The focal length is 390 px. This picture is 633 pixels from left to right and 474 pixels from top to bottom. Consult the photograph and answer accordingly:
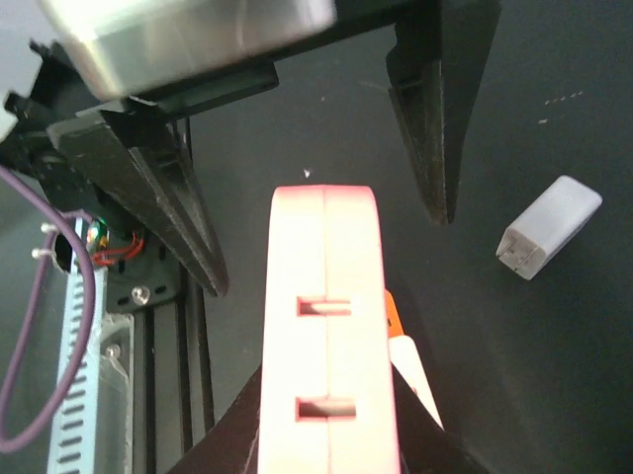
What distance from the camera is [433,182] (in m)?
0.144

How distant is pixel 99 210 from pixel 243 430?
0.296 m

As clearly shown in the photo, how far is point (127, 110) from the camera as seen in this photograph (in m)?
0.128

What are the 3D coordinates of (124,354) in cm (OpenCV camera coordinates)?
(-15.2, 9.4, 31.1)

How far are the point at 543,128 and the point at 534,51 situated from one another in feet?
0.296

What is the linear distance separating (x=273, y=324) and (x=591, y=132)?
34.1 centimetres

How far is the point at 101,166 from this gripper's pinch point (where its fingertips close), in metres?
0.090

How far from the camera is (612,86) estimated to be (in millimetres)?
314

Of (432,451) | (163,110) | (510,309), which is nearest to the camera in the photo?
(432,451)

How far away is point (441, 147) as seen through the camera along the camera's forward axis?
133 millimetres

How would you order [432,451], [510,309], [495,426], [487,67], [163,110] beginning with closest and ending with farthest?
[432,451]
[163,110]
[495,426]
[510,309]
[487,67]

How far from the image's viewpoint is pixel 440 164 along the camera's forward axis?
137mm

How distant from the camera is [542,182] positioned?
0.292m

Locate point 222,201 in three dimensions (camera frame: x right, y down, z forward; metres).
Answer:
(-0.084, -0.034, 0.360)

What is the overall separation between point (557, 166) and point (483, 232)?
81mm

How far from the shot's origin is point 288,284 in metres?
0.066

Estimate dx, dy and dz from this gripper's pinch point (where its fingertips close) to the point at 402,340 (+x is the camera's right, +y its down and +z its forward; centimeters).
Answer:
(3.9, 1.4, 8.4)

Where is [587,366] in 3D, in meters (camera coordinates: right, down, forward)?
(0.168, 0.079, 0.234)

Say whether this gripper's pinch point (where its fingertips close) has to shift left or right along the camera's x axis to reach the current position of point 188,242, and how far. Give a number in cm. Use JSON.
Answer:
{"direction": "left", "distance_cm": 4.7}

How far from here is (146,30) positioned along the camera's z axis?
0.200 ft

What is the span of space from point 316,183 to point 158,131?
208 mm

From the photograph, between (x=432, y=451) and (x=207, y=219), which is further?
(x=207, y=219)

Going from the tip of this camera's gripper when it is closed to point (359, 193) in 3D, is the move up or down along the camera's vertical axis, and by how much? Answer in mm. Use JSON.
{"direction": "up", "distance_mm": 42}

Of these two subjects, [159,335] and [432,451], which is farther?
[159,335]

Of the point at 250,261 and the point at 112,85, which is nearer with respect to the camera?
the point at 112,85

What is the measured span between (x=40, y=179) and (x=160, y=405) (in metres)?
0.182

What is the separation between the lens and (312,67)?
16.20 inches
